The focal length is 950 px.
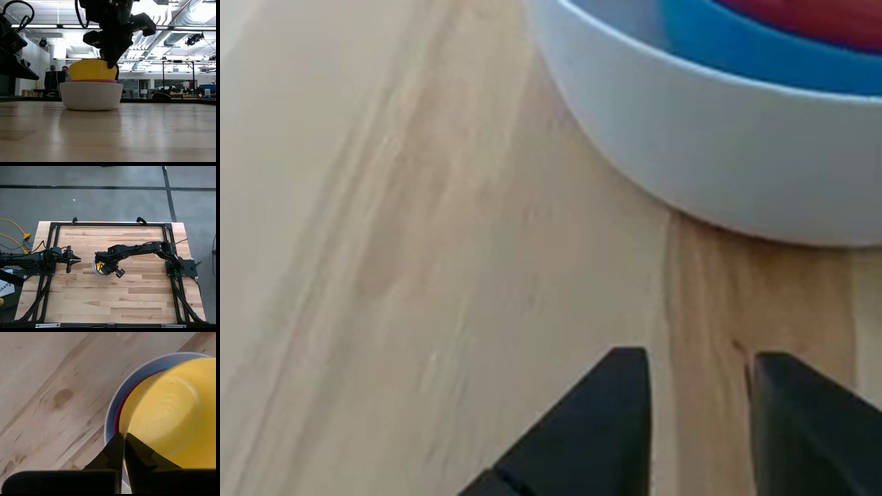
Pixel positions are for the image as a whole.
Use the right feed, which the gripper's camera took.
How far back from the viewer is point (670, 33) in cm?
21.9

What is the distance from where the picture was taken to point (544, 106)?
264 millimetres

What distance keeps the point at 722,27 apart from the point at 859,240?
0.06 metres

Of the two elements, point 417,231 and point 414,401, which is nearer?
point 414,401

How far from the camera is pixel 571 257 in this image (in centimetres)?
22.5

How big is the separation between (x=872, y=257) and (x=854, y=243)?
1.3cm

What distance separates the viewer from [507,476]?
0.241 feet

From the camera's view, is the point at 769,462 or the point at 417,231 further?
the point at 417,231

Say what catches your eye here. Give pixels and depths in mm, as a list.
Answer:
- large white plastic bowl [816, 135]: 176 mm

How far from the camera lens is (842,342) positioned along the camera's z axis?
0.666ft

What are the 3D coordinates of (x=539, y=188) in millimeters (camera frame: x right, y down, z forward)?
(-3, -15, 241)

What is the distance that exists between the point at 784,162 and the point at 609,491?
5.05 inches

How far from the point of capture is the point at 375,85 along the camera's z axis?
274mm

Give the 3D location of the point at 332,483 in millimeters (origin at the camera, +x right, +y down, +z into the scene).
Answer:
(-43, 46, 189)

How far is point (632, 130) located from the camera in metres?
0.20

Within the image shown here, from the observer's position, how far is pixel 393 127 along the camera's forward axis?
0.858 feet

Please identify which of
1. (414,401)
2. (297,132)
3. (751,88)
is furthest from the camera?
(297,132)

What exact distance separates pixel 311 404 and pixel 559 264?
63 millimetres
